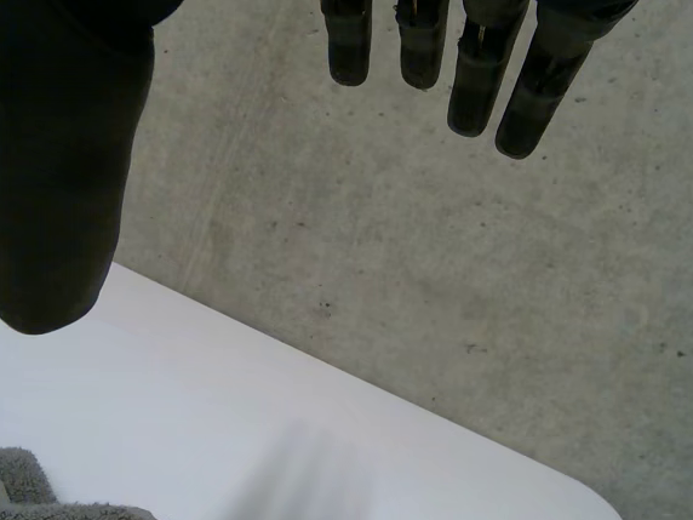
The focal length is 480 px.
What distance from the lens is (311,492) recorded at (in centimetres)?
43.3

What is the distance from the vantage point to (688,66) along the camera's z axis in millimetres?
562

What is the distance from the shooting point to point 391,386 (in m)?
0.67

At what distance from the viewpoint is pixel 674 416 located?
2.029 ft

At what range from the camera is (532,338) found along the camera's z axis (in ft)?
2.08

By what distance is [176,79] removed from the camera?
2.168 ft

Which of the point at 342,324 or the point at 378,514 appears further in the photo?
the point at 342,324

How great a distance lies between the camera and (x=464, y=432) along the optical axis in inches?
25.65

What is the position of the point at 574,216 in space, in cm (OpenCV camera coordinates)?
(28.5, -5.5, 60.5)

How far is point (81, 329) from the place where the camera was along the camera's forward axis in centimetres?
51.1

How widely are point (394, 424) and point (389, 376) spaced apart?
0.09 m

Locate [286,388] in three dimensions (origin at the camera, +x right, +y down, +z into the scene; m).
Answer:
(-0.073, 0.155, 0.574)

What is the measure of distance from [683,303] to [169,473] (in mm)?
612

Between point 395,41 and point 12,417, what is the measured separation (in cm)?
57.4

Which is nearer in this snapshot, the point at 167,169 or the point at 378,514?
the point at 378,514

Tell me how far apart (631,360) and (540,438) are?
0.507 ft

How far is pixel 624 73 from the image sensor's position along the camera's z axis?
1.882 ft

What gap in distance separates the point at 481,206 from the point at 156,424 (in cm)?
45.3

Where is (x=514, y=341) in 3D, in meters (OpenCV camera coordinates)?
(0.221, 0.107, 0.638)
